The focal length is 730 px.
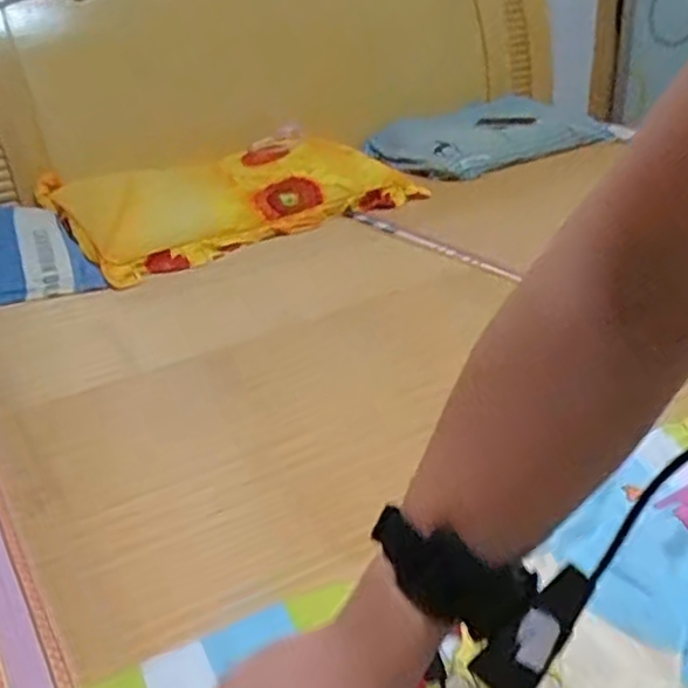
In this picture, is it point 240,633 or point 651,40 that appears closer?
point 240,633

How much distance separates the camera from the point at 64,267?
1423 mm

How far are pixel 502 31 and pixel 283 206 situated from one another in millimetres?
1052

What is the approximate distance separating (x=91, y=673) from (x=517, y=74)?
2.121 m

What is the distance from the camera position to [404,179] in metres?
1.750

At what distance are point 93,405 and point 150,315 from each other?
0.300m

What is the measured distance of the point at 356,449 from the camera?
0.841m

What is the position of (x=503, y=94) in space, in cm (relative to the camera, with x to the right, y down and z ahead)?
(47.7, -74.6, 223.9)

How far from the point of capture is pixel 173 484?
0.791m

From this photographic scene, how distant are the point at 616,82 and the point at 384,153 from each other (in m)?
0.967

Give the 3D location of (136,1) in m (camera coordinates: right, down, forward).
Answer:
(-0.569, -0.932, 2.029)

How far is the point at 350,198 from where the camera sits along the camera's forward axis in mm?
1667

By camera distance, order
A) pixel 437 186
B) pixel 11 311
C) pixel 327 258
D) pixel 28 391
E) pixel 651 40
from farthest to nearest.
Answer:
pixel 651 40 > pixel 437 186 > pixel 327 258 > pixel 11 311 > pixel 28 391

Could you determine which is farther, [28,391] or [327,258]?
[327,258]

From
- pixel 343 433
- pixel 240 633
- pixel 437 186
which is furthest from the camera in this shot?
pixel 437 186

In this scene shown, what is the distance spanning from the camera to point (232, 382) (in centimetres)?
102.4

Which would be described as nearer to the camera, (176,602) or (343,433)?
(176,602)

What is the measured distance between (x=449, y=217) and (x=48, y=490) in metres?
1.193

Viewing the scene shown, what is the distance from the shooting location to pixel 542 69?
2.304 metres

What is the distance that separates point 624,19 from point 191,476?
89.68 inches

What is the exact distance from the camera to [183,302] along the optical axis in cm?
129.6

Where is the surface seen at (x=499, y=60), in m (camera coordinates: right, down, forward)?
(0.458, -0.838, 2.220)

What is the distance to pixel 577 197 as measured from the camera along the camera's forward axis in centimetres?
192.0
